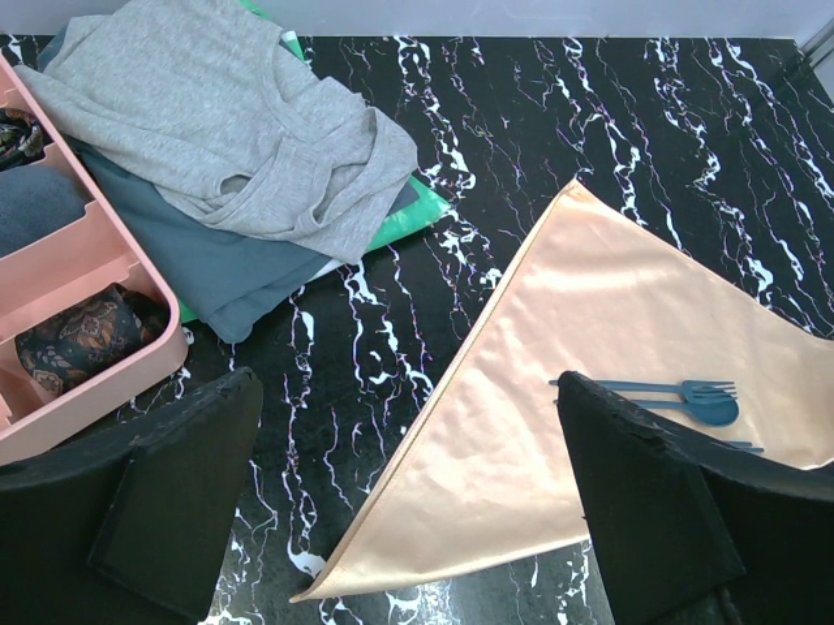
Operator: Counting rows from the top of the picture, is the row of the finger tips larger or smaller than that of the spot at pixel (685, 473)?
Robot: smaller
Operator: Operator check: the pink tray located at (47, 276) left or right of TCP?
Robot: left
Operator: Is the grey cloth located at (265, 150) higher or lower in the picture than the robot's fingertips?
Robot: higher
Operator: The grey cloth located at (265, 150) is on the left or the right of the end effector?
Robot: left
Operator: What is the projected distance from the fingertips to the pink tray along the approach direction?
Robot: 18.8 centimeters
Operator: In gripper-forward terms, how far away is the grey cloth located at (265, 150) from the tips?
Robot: 30.5 centimeters
